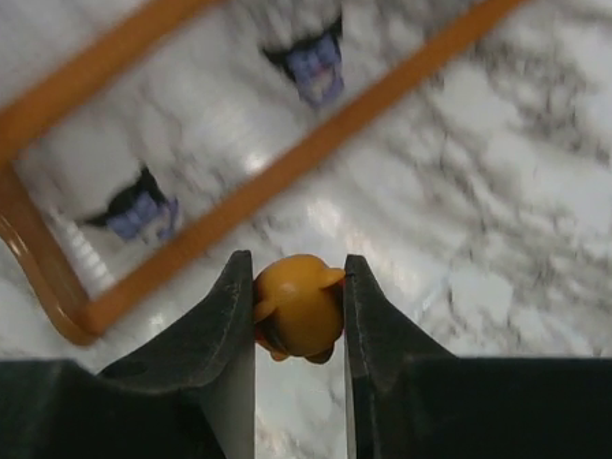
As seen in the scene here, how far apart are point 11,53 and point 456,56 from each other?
0.368 metres

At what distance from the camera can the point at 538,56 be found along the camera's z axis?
0.369 metres

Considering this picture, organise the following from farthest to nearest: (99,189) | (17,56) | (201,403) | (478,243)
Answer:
(17,56)
(99,189)
(478,243)
(201,403)

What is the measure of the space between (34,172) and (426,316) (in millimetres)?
312

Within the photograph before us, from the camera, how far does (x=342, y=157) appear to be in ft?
1.240

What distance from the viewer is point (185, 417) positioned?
0.067 m

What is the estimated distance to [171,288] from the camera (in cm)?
37.9

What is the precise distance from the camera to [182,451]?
66 millimetres

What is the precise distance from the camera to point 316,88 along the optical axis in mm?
332

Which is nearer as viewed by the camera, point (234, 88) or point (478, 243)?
point (478, 243)

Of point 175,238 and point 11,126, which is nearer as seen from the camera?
point 11,126

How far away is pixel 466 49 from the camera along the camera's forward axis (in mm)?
378

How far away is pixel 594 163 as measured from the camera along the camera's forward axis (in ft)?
1.135

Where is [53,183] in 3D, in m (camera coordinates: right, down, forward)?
(-0.192, -0.035, 0.413)

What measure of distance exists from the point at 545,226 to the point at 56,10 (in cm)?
43.0

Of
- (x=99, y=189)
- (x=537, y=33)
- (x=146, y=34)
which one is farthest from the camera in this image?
(x=99, y=189)

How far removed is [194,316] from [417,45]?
340mm

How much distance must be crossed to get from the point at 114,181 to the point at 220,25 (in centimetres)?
14.8

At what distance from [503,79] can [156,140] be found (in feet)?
0.850

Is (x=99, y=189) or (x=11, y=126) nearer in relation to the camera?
(x=11, y=126)

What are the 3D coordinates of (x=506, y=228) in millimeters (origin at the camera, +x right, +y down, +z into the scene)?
(131, -1, 347)

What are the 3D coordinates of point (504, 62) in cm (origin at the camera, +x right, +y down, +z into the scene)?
(14.3, -12.0, 37.3)

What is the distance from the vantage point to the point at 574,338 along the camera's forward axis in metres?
0.325
